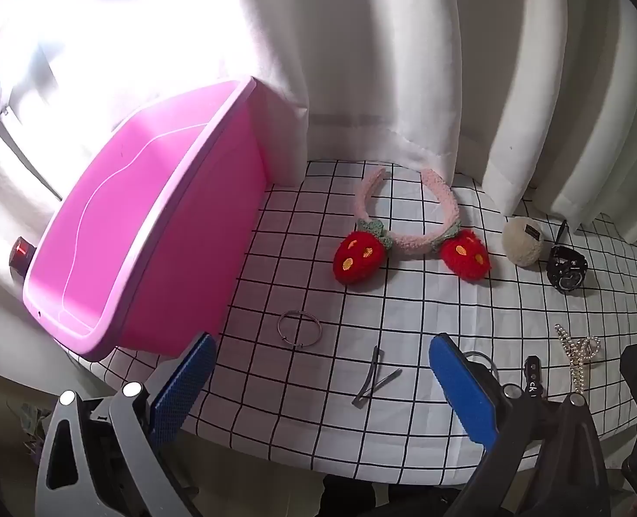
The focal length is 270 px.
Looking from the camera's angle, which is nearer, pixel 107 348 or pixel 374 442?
pixel 107 348

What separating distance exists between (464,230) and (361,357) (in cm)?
20.1

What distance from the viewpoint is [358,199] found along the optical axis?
1.154 feet

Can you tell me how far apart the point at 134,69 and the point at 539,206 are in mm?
696

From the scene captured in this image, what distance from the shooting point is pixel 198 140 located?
0.20 metres

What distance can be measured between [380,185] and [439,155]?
10.5cm

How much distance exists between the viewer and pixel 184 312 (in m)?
0.23

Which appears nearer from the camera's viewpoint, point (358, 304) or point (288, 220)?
point (358, 304)

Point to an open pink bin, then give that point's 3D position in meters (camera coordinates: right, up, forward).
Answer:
(149, 230), at (-0.119, 0.020, 0.160)

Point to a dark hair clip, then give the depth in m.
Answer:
[368, 384], 0.262 m

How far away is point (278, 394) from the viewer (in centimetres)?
27.0

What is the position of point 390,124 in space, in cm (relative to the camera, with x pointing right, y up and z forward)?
(10.8, 20.3, 35.7)

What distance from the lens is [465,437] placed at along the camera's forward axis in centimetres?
20.9

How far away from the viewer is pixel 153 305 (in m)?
0.18

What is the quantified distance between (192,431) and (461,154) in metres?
0.55

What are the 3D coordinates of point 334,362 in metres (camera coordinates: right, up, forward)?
(0.018, -0.116, 0.281)

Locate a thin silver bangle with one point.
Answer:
(300, 330)

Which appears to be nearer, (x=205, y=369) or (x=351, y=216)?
(x=205, y=369)

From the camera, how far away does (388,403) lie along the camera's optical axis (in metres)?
0.25

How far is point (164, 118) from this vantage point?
340 mm
